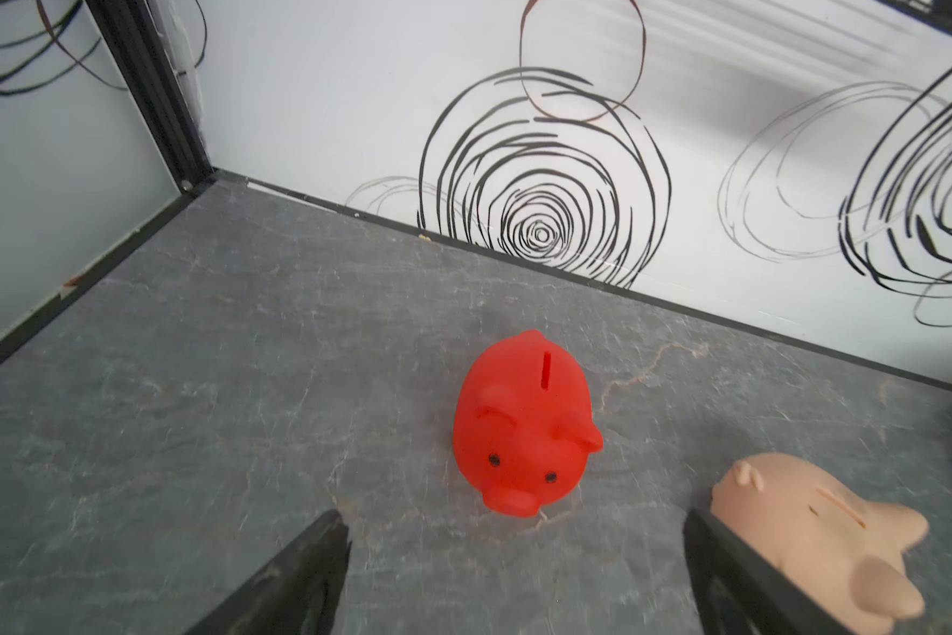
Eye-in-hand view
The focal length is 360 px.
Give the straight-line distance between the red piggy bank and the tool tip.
roughly 128 millimeters
